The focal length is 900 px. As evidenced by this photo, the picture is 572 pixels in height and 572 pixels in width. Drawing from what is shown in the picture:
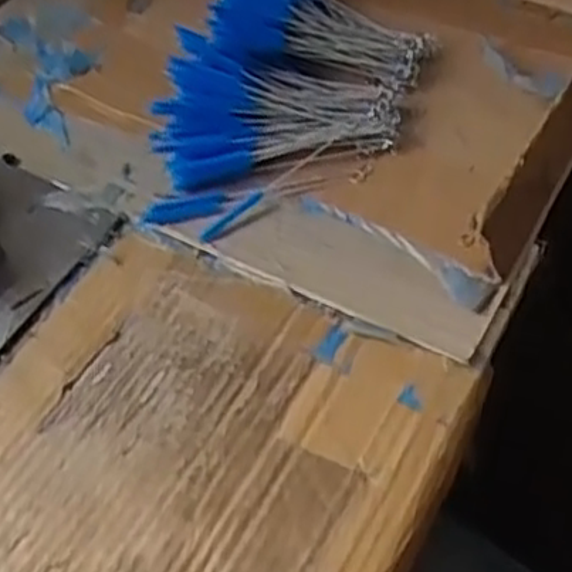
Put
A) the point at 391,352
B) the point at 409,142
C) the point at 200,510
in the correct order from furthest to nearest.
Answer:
the point at 409,142 > the point at 391,352 > the point at 200,510

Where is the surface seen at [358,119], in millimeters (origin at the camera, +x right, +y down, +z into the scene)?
(43, -98, 525)

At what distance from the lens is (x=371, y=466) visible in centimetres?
41.0

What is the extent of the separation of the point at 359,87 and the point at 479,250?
0.143 m

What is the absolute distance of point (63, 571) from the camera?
1.261 ft

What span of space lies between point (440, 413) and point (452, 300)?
0.209ft

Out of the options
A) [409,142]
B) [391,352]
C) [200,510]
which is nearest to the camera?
[200,510]

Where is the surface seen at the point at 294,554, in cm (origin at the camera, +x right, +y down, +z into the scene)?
(0.4, 11.3, 38.7)

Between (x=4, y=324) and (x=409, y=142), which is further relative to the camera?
(x=409, y=142)

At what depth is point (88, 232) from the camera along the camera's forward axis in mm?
495

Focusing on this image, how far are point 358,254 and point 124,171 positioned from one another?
14.9 cm

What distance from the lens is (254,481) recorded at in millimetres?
408

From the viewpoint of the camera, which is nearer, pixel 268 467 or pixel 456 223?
pixel 268 467

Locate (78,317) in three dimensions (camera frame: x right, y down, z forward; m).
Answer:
(-0.107, 0.016, 0.465)

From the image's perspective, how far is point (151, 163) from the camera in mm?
518

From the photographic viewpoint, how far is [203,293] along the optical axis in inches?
18.54

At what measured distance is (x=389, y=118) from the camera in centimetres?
52.5

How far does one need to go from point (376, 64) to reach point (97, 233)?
208 mm

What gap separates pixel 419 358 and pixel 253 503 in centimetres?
10.7

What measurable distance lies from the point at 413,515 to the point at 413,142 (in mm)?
226

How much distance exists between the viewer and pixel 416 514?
1.320 feet

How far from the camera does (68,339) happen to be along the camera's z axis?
0.456 m

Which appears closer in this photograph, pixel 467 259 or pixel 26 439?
pixel 26 439
